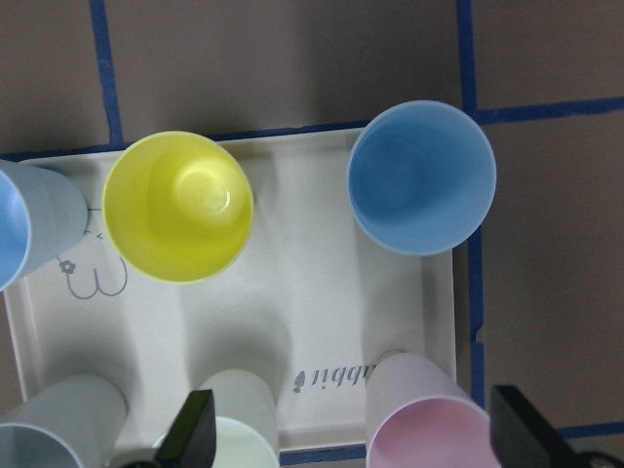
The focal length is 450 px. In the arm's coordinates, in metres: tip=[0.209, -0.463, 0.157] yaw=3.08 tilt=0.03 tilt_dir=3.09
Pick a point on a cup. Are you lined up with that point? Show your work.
Cup: pixel (421, 170)
Where the gripper would land: (328, 291)
Gap right in the image ≈ 0.064 m
Gap up in the image ≈ 0.084 m
Image right, in the arm's axes = (cos(yaw), sin(yaw)) = (cos(3.08), sin(3.08)) = (-0.998, 0.062)
Image up, in the arm's axes = (-sin(yaw), cos(yaw)) = (-0.062, -0.998)
Move = gap right · image right + gap up · image up = 0.064 · (-0.998, 0.062) + 0.084 · (-0.062, -0.998) = (-0.069, -0.080) m
New position = tip + move = (0.209, -0.463) + (-0.069, -0.080) = (0.140, -0.543) m
Length of the move = √((-0.069)² + (-0.080)²) = 0.106 m
Lined up (within 0.02 m)? 0.106 ≥ 0.02, so no
